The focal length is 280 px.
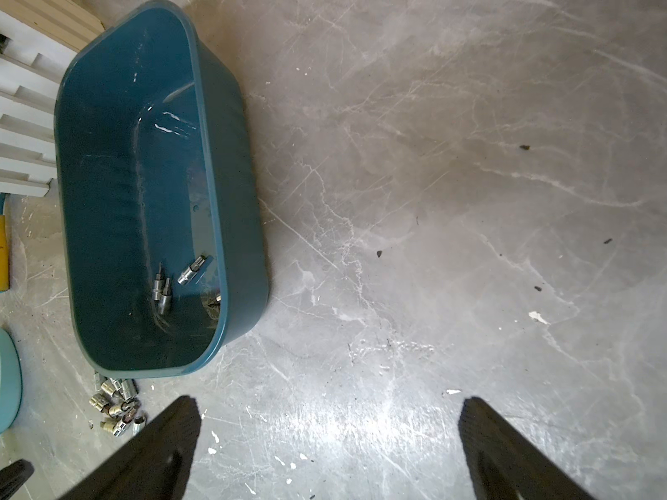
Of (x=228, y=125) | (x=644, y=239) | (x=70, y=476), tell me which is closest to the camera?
(x=644, y=239)

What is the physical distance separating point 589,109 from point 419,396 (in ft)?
0.64

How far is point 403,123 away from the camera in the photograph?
0.667 feet

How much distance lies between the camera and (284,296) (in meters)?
0.23

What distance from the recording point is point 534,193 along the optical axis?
17.7 centimetres

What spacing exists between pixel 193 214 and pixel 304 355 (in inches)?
6.35

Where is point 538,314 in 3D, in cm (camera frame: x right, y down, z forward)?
(12.3, 3.6, 17.5)

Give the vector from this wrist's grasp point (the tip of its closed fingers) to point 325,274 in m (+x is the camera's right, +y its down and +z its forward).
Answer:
(-0.003, -0.033, 0.127)

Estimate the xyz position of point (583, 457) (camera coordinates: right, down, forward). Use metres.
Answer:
(0.143, 0.111, 0.167)

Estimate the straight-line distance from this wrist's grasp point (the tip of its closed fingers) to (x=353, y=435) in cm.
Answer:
14.4

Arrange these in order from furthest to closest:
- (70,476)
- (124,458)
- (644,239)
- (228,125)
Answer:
1. (70,476)
2. (228,125)
3. (644,239)
4. (124,458)

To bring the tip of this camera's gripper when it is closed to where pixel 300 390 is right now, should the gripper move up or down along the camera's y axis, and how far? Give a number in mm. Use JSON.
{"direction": "down", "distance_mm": 56}

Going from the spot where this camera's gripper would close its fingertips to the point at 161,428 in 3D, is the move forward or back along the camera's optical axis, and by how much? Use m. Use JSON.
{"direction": "back", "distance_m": 0.017}

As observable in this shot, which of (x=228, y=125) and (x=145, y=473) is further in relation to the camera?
(x=228, y=125)

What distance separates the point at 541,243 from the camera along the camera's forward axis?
0.17 meters

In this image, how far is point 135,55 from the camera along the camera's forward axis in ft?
0.74

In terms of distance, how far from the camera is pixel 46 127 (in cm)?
29.9

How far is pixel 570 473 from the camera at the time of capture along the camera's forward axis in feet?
0.56

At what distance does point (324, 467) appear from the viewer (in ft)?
0.72

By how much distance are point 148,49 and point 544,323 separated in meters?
0.34

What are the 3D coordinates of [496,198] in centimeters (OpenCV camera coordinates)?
(10.3, -3.1, 18.3)

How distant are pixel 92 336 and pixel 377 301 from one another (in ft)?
0.78

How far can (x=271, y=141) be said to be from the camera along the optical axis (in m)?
0.24

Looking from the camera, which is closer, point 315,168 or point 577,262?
point 577,262

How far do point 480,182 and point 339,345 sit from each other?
14.5 cm

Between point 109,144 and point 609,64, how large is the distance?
39.0 cm

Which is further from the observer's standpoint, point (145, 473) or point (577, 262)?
point (577, 262)
